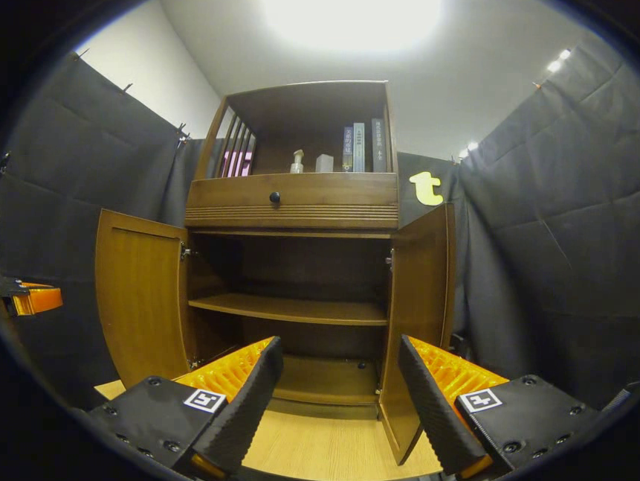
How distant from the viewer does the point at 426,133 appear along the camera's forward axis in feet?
5.99

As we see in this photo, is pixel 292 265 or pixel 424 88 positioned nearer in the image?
pixel 292 265

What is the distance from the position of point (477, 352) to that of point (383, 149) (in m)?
1.10

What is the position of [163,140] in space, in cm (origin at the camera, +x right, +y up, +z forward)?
(-100.6, 70.4, 115.0)

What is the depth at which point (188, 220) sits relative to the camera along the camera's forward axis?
1.934 ft

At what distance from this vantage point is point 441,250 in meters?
0.23

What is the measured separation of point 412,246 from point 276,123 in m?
0.87

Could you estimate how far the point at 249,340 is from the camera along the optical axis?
0.88 metres

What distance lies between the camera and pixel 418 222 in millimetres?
323

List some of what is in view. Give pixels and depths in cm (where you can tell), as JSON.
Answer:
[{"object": "dark round knob", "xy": [274, 197], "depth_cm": 54.3}, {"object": "small pump bottle", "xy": [296, 162], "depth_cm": 83.0}, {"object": "pale wooden floor", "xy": [325, 450]}, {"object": "double-door shoe cabinet", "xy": [296, 278], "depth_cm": 91.9}]

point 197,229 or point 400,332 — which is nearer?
point 400,332

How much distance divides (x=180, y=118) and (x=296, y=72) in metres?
1.13

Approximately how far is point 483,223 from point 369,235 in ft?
2.98

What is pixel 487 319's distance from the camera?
2.834 feet

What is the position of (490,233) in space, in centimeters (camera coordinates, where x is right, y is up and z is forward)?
(84.1, 4.0, 96.8)

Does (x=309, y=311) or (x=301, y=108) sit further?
(x=301, y=108)

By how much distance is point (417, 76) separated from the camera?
146.3 centimetres

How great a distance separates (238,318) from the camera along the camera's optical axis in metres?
0.86
